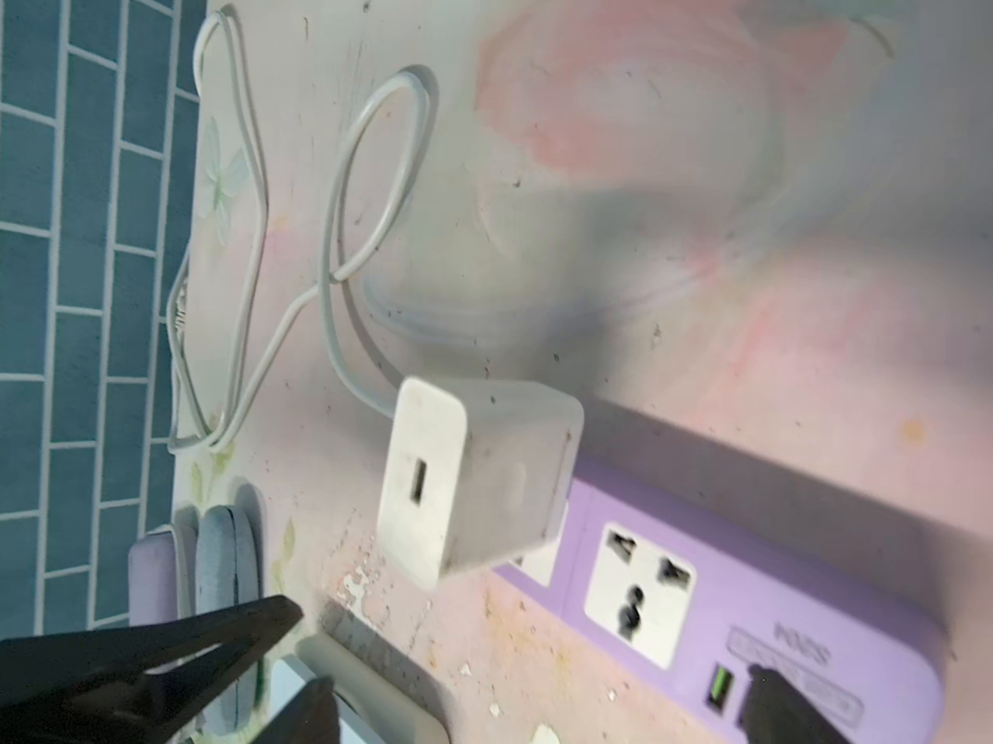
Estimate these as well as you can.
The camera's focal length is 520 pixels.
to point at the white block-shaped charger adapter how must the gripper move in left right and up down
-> left by 14 millimetres; up by 10 millimetres
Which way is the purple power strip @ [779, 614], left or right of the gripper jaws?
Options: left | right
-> right
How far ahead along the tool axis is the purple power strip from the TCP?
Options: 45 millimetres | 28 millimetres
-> 45 millimetres
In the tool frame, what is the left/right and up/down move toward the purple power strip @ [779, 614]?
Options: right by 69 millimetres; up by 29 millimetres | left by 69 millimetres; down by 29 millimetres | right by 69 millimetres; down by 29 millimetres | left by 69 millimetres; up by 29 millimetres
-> right by 69 millimetres; down by 29 millimetres
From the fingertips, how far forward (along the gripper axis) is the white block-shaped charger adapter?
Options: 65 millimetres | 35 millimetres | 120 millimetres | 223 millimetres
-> 65 millimetres
